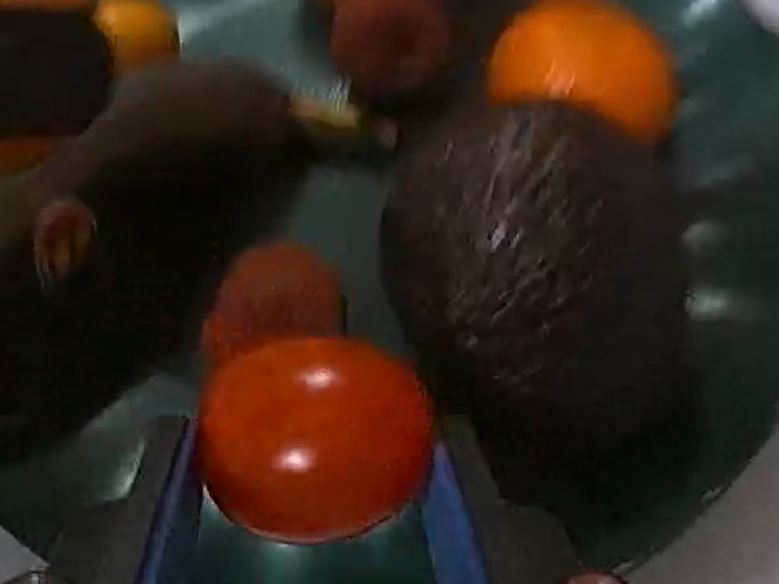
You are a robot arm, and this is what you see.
Input: If a strip of tape covers one side edge of the picture far enough to hide the red tomato at column 310, row 431 but not the dark avocado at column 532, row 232, which edge is it on: right or left?
Output: Left.
Input: To correct an aim that landed on the red tomato at column 310, row 431 when the dark avocado was the target, which way in the image should it move, right or left?
Output: Right.
Input: If a gripper is opened to exactly fit the dark avocado and then used on the red tomato at column 310, row 431, would the opening be too wide or too narrow?
Output: Too wide.
Input: Should I tell someone to clear more table space for the red tomato at column 310, row 431 than for the dark avocado?
Output: No.
